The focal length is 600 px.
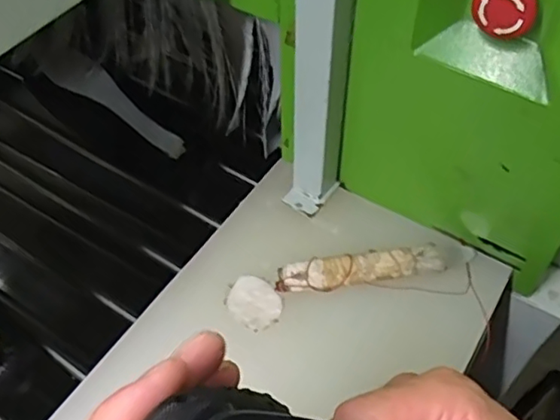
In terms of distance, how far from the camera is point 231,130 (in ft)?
2.021

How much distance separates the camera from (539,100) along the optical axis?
0.386m

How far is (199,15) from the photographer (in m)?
0.542

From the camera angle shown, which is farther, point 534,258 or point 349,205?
point 349,205

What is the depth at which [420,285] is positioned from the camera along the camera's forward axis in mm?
486

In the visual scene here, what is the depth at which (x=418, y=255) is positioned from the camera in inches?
19.59

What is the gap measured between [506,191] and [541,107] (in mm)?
88

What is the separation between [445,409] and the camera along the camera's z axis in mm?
229

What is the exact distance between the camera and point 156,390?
17.5 cm

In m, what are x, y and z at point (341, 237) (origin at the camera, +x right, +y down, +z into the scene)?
(0.054, 0.024, 0.527)

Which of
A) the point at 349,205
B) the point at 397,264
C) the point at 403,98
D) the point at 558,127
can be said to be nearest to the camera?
the point at 558,127

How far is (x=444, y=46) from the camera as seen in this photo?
403 millimetres

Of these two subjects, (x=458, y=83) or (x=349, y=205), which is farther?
(x=349, y=205)

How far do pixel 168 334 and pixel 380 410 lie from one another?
268mm

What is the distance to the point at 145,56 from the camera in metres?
0.596

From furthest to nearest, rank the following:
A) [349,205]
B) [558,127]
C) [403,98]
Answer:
[349,205], [403,98], [558,127]

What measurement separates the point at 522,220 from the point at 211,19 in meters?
0.319

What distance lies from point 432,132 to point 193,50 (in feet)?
0.833

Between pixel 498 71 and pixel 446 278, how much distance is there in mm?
179

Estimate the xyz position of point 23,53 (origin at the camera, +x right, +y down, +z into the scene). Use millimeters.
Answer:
(-277, -170, 644)

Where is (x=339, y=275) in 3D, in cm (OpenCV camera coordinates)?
(4.8, 5.3, 48.9)

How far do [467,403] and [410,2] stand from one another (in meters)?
0.259

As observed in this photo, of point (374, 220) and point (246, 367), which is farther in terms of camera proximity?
point (374, 220)
